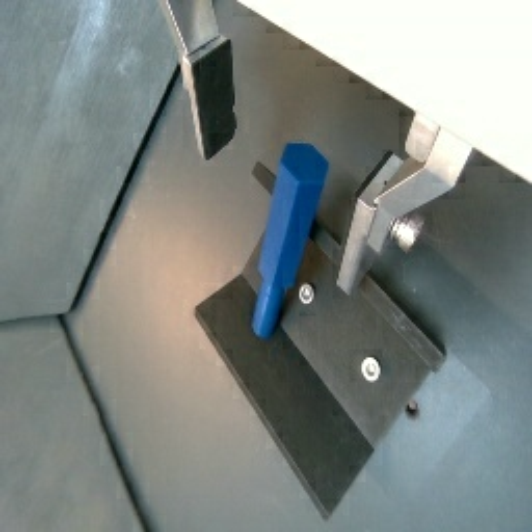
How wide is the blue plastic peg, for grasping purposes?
Roughly 20 mm.

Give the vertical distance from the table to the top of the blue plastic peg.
Roughly 86 mm.

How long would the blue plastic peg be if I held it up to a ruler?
Roughly 99 mm.

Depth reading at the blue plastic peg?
Roughly 133 mm.

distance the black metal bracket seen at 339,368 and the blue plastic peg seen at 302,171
Roughly 102 mm.

